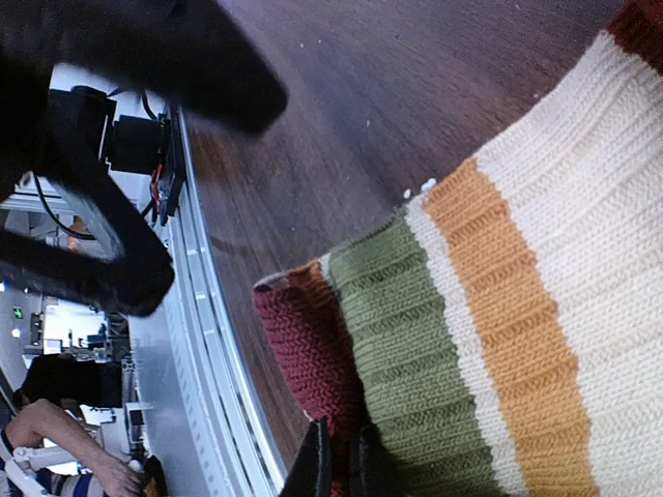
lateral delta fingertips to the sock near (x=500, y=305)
Right 1.2 in
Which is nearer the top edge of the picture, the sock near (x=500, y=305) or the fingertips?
The sock near (x=500, y=305)
